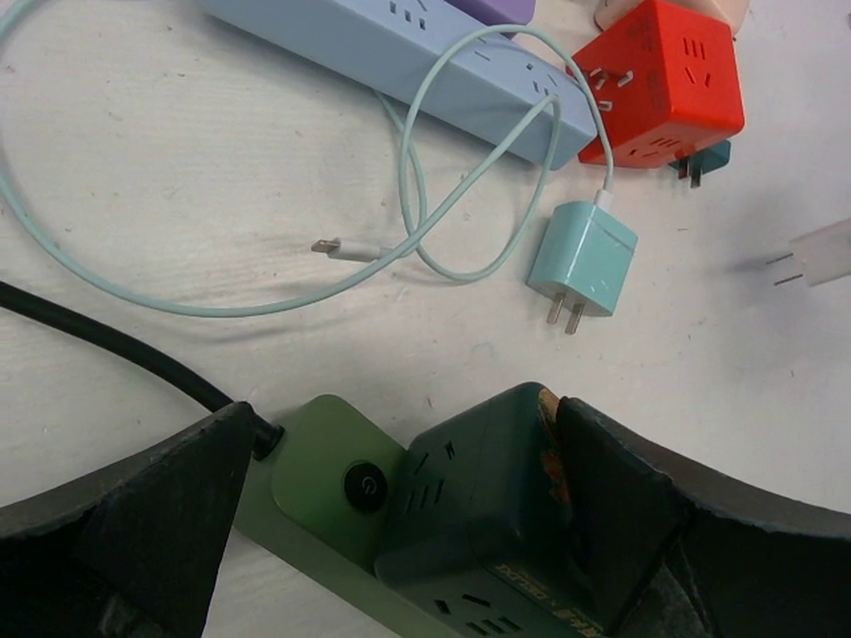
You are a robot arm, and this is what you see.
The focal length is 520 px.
1. Is the red cube adapter's pixel x-coordinate less than half the image width?
No
2. In a mirrored copy of the camera image, which side of the red cube adapter would the blue power strip appear on: left or right?
Right
3. Which side edge, right or left, could the teal charger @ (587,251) reach only after the longer sideways trip?
Left
4. If each object's y is its pixel distance from the top edge of the image, which is nearer zero, the red cube adapter or the teal charger?
The red cube adapter
5. Nudge the blue power strip a little rightward in the picture: are the teal charger and the blue power strip then closer together or further apart?
Closer together
